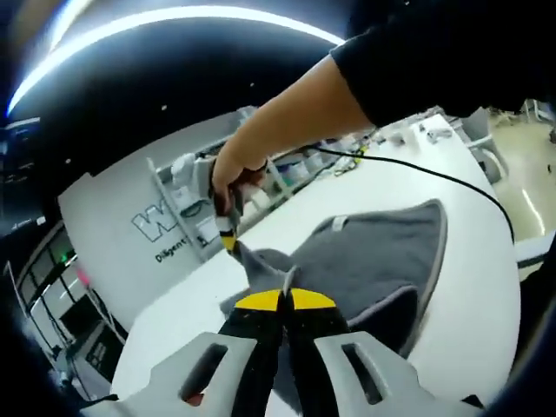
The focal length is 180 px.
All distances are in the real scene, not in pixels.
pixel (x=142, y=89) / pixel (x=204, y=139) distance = 149.3 cm
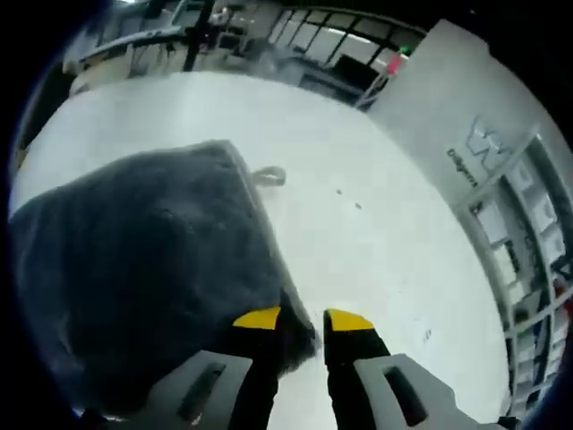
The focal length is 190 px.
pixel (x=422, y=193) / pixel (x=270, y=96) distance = 46.2 cm
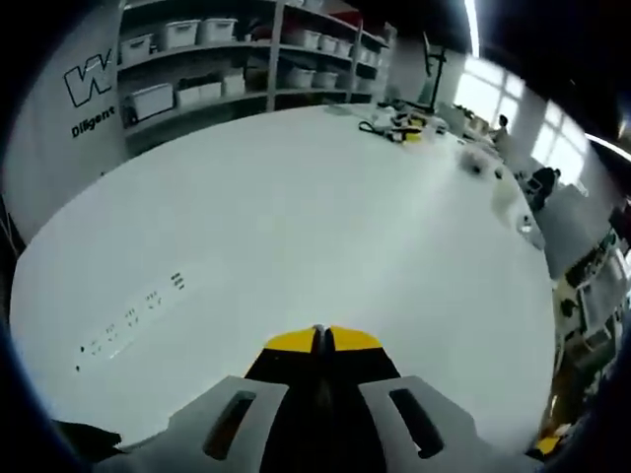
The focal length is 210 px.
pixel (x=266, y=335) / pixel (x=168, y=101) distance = 208.5 cm
